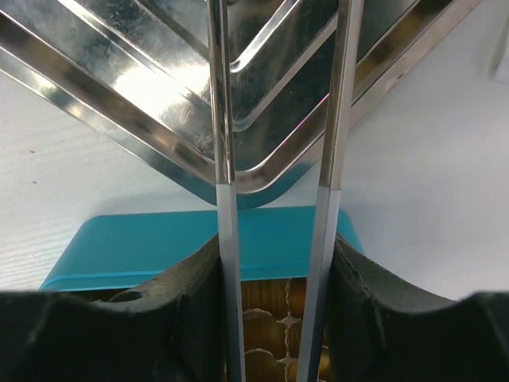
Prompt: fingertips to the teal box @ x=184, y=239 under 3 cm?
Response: No.

